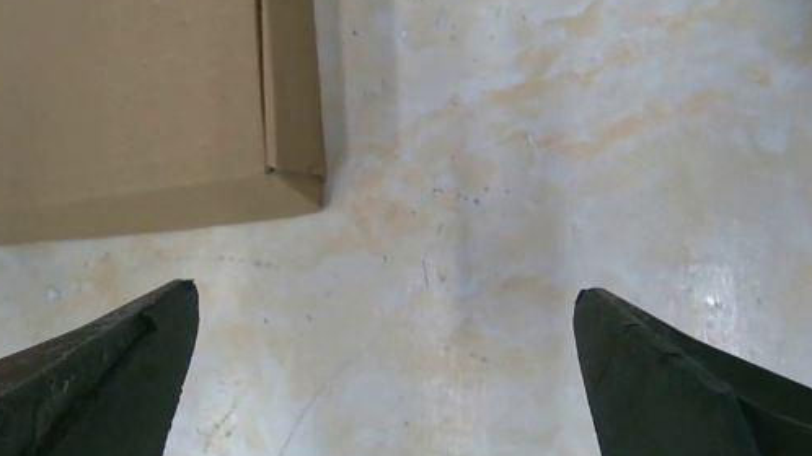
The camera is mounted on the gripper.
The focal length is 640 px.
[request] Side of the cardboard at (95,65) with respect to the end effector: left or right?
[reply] Left, I think.
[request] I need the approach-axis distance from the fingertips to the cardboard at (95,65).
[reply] Approximately 165 millimetres.
